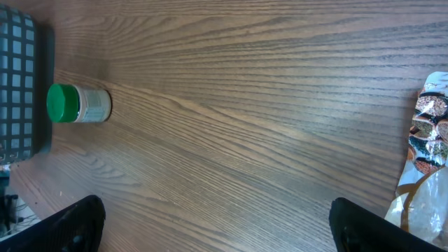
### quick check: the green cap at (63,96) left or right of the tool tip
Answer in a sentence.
With respect to the fingers, the green cap at (63,96) is located on the left.

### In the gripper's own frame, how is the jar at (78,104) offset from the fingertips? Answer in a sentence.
You'd move 24.2 cm to the left, 5.4 cm down and 28.4 cm forward.

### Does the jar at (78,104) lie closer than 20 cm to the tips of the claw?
No

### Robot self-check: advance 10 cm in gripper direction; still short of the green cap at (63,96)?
Yes

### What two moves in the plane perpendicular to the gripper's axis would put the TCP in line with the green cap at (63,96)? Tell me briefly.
You'd move 25.9 cm to the left and 3.9 cm down.

